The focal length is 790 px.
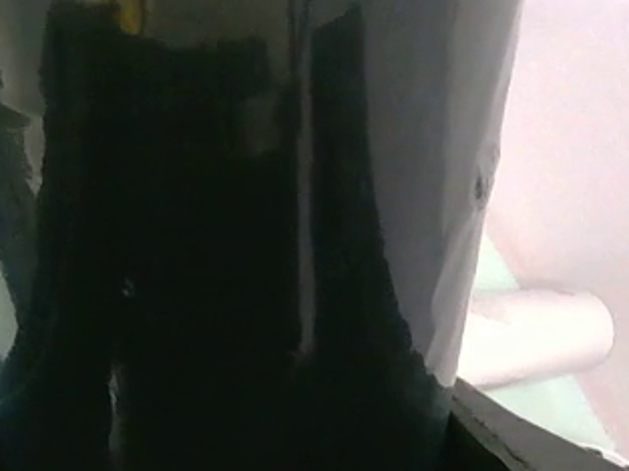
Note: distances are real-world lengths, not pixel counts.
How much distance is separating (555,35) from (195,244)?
615mm

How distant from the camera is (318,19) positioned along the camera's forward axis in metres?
0.063

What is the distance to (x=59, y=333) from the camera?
0.074 metres

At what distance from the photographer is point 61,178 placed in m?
0.066

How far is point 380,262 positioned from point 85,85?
0.032m

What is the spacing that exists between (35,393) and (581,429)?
0.606 meters

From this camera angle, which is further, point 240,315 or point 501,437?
point 501,437

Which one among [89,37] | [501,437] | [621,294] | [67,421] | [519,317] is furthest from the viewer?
[621,294]

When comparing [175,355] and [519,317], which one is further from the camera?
[519,317]

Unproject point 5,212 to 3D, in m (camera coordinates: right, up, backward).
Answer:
(-0.028, 0.002, -0.070)

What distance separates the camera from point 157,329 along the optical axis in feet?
0.238

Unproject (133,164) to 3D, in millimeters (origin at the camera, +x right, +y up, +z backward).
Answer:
(-15, 6, -65)

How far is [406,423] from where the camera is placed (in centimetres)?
9.2

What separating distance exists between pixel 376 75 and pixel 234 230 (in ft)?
0.058

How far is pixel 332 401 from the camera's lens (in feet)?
0.271

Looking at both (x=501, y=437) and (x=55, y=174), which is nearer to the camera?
(x=55, y=174)

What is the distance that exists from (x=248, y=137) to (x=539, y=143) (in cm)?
62.1

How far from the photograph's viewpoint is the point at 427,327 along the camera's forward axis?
8.8cm

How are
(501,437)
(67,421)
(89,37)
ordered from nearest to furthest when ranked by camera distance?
1. (89,37)
2. (67,421)
3. (501,437)

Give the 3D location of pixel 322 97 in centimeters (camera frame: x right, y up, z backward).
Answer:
(0.1, 1.1, -6.6)

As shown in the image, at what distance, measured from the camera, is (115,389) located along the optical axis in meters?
0.076

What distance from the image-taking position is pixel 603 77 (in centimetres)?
62.0
